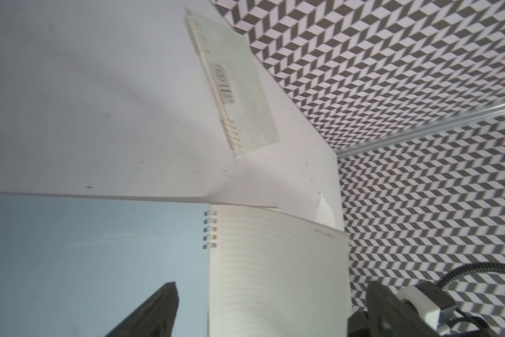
Q: What's the range from the camera to the larger notebook located at 69,261? Report lengths in inches.
A: From the viewpoint of this photo, the larger notebook located at 69,261 is 6.2 inches away.
Q: Quick one: is the larger notebook located at 69,261 leftward of the tool tip?
A: Yes
